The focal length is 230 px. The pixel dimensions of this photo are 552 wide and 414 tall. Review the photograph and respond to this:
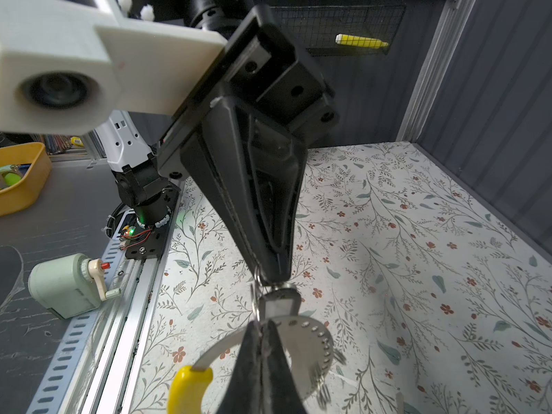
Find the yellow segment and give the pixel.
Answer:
(190,385)

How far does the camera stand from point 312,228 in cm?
50.3

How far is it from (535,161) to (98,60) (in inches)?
28.39

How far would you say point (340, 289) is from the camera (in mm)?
405

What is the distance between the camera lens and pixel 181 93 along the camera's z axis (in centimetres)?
12.1

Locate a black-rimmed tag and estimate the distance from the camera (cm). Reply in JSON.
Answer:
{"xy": [280, 304], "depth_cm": 11.1}

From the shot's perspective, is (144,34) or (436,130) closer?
(144,34)

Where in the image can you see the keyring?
(316, 336)

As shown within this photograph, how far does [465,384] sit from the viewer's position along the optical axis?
0.318 metres

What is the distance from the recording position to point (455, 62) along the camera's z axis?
2.111 ft

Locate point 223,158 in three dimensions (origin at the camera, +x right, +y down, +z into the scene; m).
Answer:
(-0.025, -0.021, 0.107)

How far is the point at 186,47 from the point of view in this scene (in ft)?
0.311

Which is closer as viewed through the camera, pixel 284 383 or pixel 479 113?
pixel 284 383

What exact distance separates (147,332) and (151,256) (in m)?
0.135

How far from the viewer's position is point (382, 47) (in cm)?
51.0

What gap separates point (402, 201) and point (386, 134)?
338 millimetres

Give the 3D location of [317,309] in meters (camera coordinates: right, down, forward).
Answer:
(0.065, 0.153, 0.380)

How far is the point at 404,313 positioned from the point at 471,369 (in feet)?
0.297

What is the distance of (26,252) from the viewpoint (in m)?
0.439

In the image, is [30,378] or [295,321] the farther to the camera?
[30,378]
